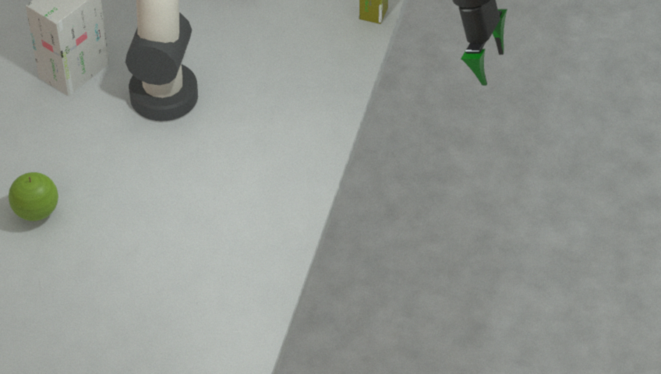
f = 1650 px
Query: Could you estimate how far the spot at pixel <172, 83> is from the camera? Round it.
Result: 2.7 m.
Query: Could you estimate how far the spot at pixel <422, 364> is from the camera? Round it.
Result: 3.4 m.
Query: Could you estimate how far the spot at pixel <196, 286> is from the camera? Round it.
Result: 2.5 m.
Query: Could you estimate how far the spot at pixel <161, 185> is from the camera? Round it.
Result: 2.6 m.
